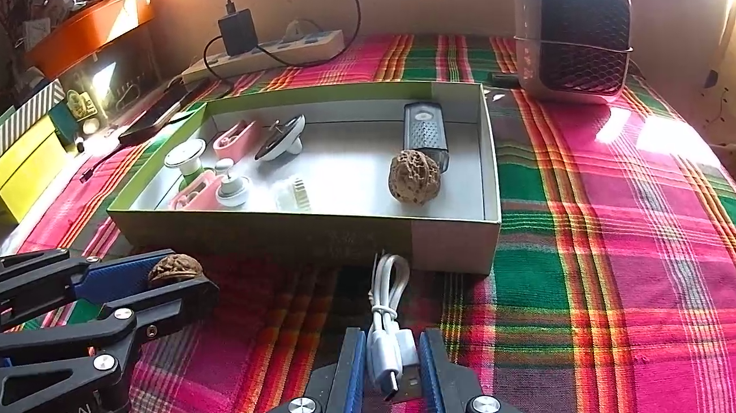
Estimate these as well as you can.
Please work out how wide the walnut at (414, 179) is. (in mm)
28 millimetres or so.
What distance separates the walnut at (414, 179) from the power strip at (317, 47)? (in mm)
Just about 331 millimetres.
